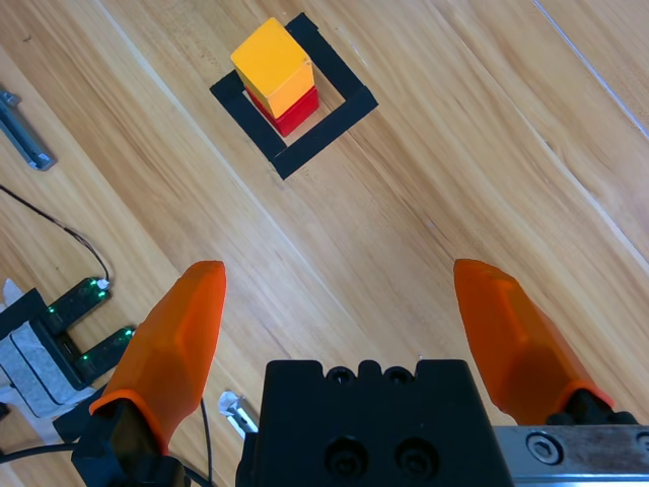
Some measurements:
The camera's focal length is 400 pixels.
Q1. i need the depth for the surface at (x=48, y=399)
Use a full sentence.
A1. The distance from the camera to the surface at (x=48, y=399) is 13 in.

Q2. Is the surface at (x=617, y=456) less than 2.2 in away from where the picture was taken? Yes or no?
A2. no

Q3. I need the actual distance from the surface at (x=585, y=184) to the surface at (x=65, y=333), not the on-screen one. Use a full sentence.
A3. In the real scene, the surface at (x=585, y=184) and the surface at (x=65, y=333) are separated by 18 in, point to point.

